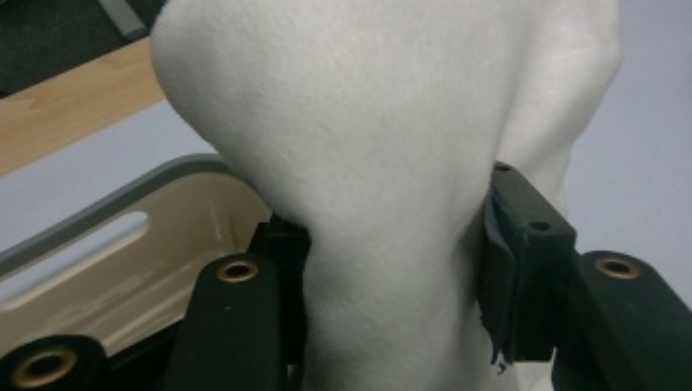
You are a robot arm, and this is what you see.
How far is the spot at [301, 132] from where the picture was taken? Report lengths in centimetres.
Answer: 7.8 centimetres
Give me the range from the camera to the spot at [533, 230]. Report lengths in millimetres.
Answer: 79 millimetres
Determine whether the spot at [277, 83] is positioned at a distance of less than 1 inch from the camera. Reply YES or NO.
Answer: NO
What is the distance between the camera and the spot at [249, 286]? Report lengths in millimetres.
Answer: 74 millimetres
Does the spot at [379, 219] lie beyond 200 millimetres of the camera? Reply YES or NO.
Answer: NO
